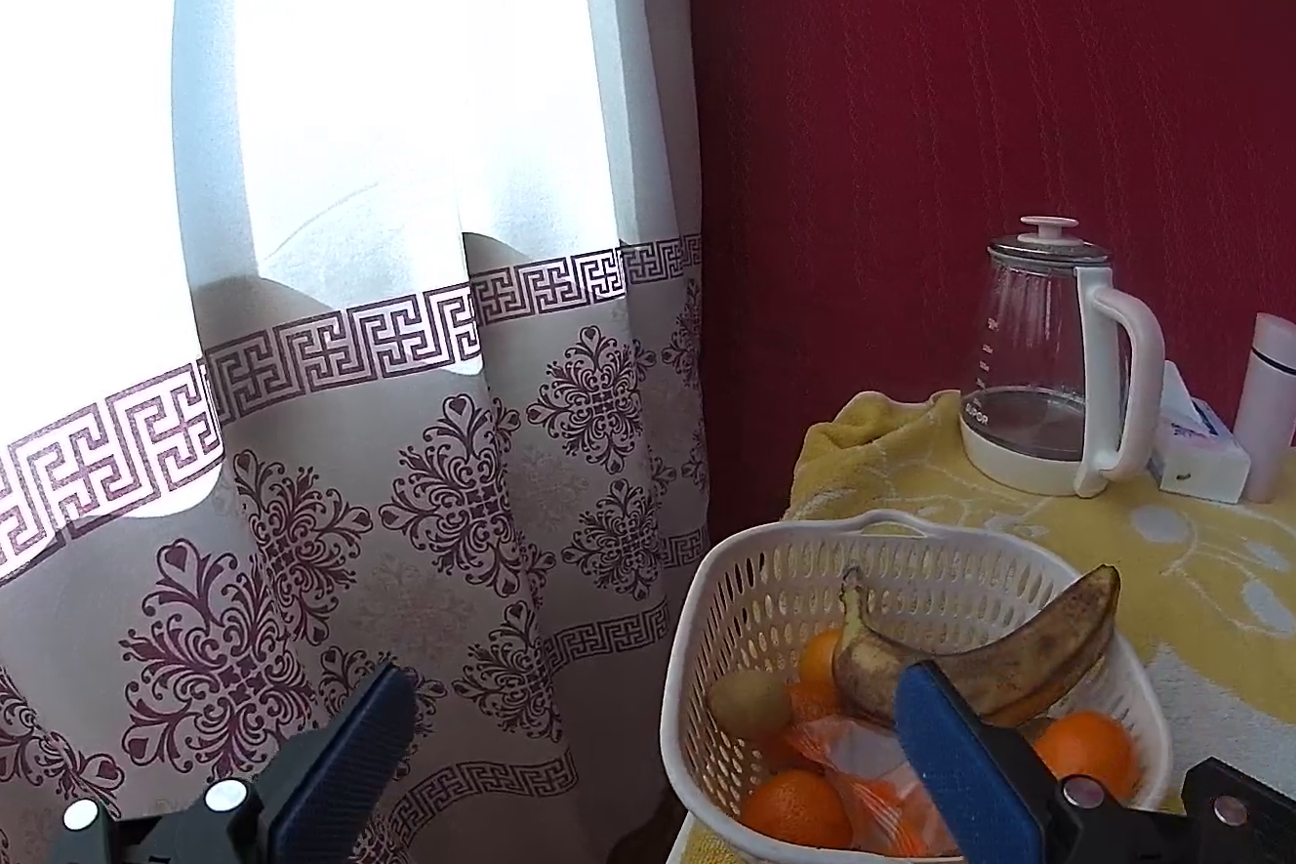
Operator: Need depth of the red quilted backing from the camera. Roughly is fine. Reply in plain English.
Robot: That's 65 cm.
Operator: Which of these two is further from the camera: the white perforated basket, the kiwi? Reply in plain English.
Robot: The white perforated basket is the more distant one.
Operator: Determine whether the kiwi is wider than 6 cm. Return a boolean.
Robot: false
